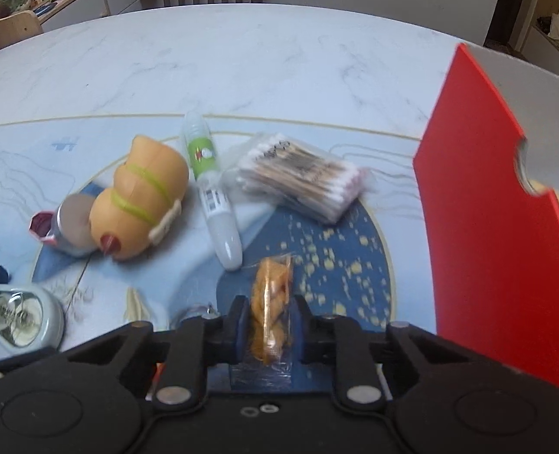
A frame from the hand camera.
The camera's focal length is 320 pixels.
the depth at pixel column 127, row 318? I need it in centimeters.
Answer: The depth is 17.3 centimeters.
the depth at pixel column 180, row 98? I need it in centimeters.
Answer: The depth is 28.5 centimeters.
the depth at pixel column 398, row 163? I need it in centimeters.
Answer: The depth is 24.0 centimeters.
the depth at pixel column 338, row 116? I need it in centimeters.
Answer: The depth is 26.9 centimeters.
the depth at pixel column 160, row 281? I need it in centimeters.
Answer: The depth is 18.7 centimeters.
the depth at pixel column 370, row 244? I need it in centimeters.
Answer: The depth is 20.1 centimeters.
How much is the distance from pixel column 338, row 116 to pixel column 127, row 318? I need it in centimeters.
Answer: 22.9 centimeters or so.
